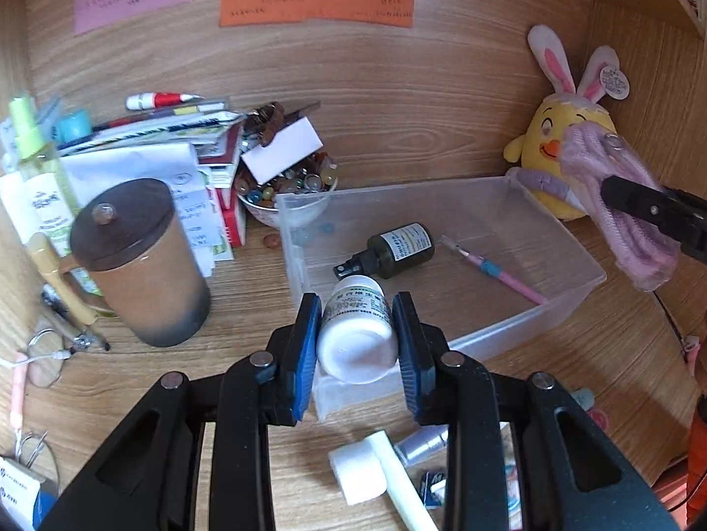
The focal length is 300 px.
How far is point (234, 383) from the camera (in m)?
0.065
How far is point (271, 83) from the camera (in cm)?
29.1
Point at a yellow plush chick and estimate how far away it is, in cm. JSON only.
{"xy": [564, 108], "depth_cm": 31.0}
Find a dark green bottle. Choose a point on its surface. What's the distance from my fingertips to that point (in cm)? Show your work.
Where the fingertips would meet: at (357, 305), depth ≈ 13.1 cm
Dark green bottle: at (392, 252), depth ≈ 25.1 cm
Ahead = object depth − fingertip depth = 25.1 − 13.1 = 12.0 cm
Right of the fingertips ≈ 2.8 cm
Down from the fingertips ≈ -1.3 cm
Total distance = √(ahead² + right² + down²) = √(12.0² + 2.8² + (-1.3)²) = 12.4 cm
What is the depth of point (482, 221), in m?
0.338
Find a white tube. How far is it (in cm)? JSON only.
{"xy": [395, 475], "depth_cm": 14.0}
